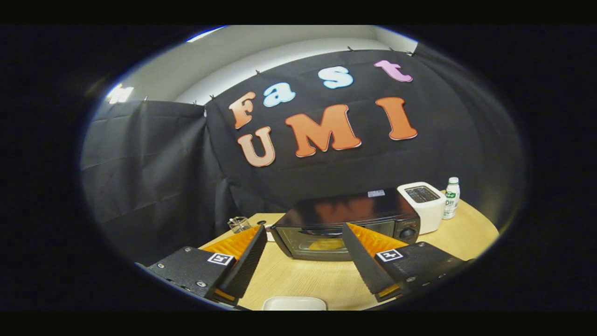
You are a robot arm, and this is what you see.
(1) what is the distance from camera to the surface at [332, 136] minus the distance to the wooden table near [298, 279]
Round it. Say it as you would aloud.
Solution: eighteen inches
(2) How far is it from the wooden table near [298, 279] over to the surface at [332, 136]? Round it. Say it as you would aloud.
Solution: thirty inches
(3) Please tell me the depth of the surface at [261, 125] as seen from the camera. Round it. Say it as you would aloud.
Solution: thirty-seven inches
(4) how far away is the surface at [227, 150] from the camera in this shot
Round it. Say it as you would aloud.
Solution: forty-two inches
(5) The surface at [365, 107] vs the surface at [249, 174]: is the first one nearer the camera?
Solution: yes
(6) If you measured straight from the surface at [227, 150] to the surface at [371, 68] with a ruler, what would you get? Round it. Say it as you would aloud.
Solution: forty-six inches
